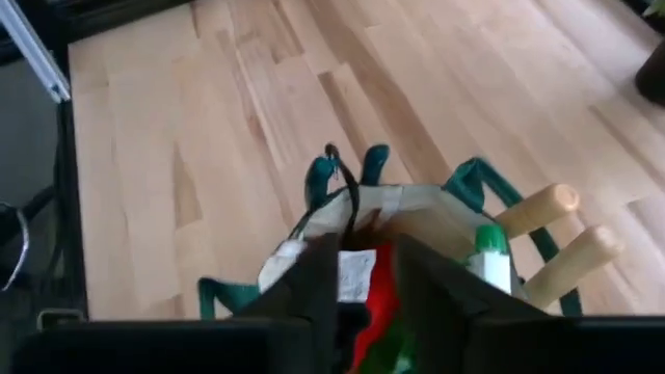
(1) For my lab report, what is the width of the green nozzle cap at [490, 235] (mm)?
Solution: ~15 mm
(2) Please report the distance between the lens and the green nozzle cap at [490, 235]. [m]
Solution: ~0.181 m
